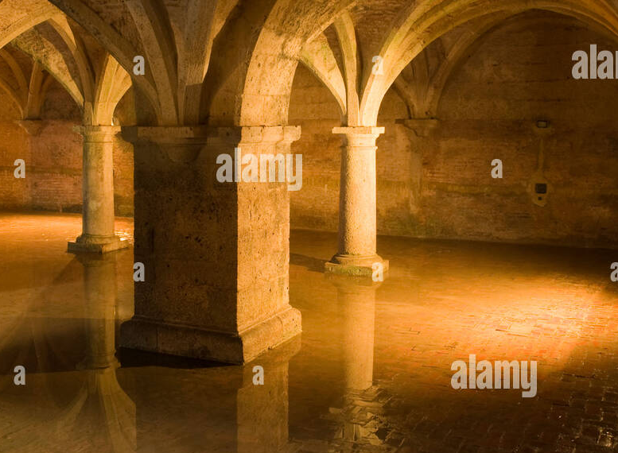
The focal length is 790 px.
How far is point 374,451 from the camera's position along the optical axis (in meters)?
5.38

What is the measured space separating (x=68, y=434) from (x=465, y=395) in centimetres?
315

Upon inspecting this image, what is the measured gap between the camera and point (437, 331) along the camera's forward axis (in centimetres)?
870

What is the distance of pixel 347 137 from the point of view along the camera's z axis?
38.5 feet

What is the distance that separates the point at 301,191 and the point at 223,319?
10.0 metres

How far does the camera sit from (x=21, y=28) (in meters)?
10.1

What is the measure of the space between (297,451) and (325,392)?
128cm

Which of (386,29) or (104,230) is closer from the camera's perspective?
(386,29)

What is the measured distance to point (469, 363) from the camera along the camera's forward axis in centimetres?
744

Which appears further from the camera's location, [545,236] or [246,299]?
[545,236]

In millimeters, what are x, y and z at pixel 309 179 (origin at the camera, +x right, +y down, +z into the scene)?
(10, -1037, 17359)

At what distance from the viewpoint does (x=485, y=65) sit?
51.3 ft

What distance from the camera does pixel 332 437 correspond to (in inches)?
222

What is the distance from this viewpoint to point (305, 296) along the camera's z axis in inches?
414

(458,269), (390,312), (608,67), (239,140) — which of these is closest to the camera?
(239,140)

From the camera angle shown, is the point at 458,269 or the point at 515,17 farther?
the point at 515,17

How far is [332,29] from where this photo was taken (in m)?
11.1

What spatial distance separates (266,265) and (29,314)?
10.2 feet

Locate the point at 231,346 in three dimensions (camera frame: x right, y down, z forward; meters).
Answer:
(-0.73, 1.13, 7.44)

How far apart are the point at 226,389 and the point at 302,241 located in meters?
9.08

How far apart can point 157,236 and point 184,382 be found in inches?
62.8

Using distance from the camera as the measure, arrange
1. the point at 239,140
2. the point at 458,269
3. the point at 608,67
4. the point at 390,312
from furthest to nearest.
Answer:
the point at 608,67 > the point at 458,269 > the point at 390,312 > the point at 239,140

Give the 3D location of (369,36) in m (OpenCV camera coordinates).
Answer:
(0.86, -2.71, 11.33)
